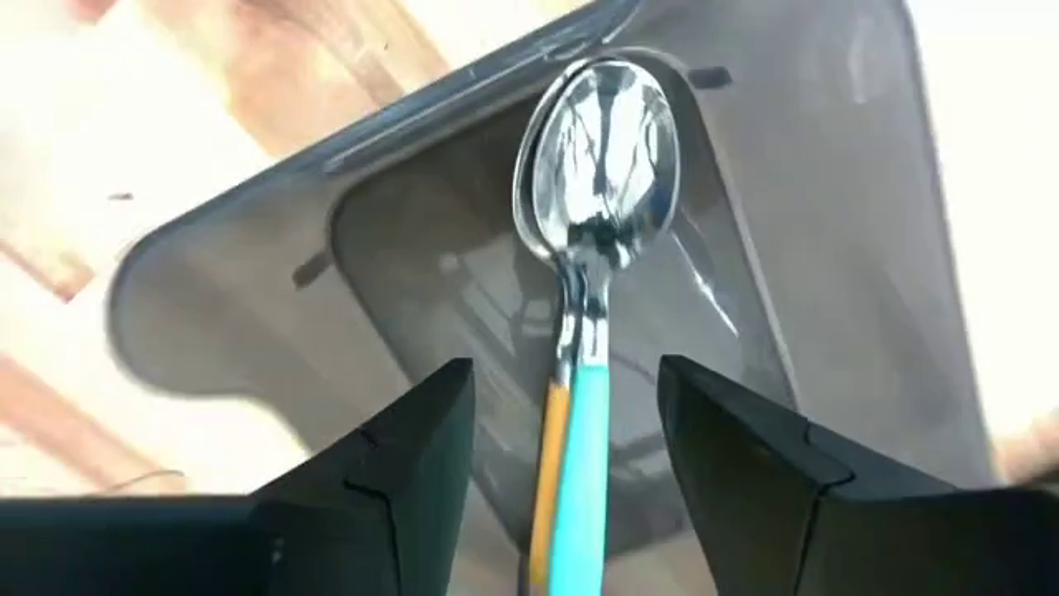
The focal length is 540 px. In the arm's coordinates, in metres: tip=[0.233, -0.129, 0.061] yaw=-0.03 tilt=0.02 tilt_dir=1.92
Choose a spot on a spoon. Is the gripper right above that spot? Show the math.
Spoon: at (608, 149)
Where the gripper would land: (566, 310)
Gap right in the picture ≈ 0.010 m
Gap up in the picture ≈ 0.043 m
Picture right, in the arm's axes = (cos(yaw), sin(yaw)) = (cos(-0.03), sin(-0.03)) = (1.000, -0.030)
Picture up, in the arm's axes = (-sin(yaw), cos(yaw)) = (0.030, 1.000)
Move = gap right × picture right + gap up × picture up = 0.010 × (1.000, -0.030) + 0.043 × (0.030, 1.000) = (0.011, 0.043) m
Target = tip + move = (0.233, -0.129) + (0.011, 0.043) = (0.244, -0.086) m
Length of the move = √(0.011² + 0.043²) = 0.044 m
Lined up (within 0.02 m)? 0.044 ≥ 0.02, so no
